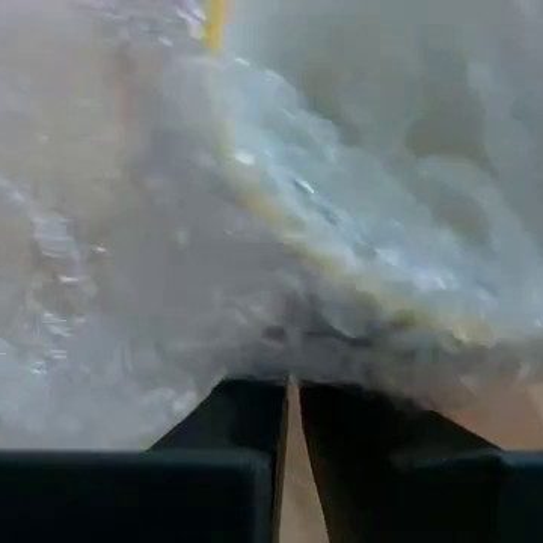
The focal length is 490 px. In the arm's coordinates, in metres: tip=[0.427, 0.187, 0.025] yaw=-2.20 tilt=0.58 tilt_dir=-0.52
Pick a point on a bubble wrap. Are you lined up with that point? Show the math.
Bubble wrap: at (284, 362)
Spot straight below the gripper: (304, 363)
Gap right in the picture ≈ -0.005 m
Gap up in the picture ≈ -0.003 m
Picture right, in the arm's axes = (cos(yaw), sin(yaw)) = (cos(-2.20), sin(-2.20)) = (-0.589, -0.808)
Picture up, in the arm's axes = (-sin(yaw), cos(yaw)) = (0.808, -0.589)
Move = gap right × picture right + gap up × picture up = -0.005 × (-0.589, -0.808) + (-0.003) × (0.808, -0.589) = (0.001, 0.006) m
New position = tip + move = (0.427, 0.187) + (0.001, 0.006) = (0.428, 0.193) m
Length of the move = √(0.001² + 0.006²) = 0.006 m
Lined up (within 0.02 m)? 0.006 < 0.02, so yes
